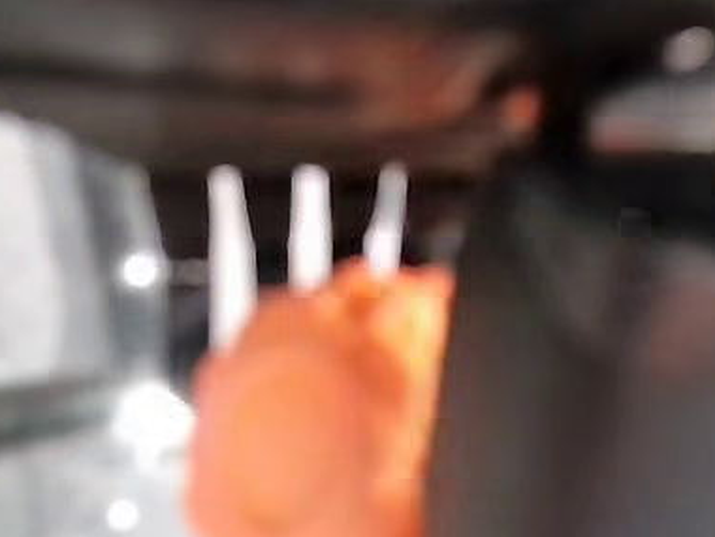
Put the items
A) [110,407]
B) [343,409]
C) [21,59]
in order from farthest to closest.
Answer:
[110,407]
[343,409]
[21,59]

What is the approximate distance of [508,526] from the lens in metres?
0.059

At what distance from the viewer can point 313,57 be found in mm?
52

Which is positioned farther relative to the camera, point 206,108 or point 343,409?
point 343,409

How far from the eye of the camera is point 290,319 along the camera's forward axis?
12.3 cm

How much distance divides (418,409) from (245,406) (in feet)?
0.123

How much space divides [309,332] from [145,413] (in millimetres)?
231

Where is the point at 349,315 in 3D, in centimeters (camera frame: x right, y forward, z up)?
(-0.2, 12.2, -1.0)

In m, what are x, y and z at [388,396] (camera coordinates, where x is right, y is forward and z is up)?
(0.006, 0.110, -0.025)

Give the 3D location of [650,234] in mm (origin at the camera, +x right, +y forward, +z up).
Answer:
(22, 46, 2)

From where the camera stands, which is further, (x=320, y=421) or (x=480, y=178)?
(x=320, y=421)

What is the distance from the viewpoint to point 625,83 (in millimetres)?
53

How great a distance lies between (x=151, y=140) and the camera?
0.066m

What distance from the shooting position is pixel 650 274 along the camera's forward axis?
44mm

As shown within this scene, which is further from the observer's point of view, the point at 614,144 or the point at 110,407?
the point at 110,407

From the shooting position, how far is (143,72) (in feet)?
0.164

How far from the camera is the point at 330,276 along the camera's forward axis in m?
0.149

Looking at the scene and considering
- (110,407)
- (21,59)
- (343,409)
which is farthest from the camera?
(110,407)

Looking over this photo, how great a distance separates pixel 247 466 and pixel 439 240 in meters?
0.063

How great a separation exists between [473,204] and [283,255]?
9.6cm

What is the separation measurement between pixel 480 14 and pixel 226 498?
0.106m

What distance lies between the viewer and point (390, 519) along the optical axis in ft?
0.333
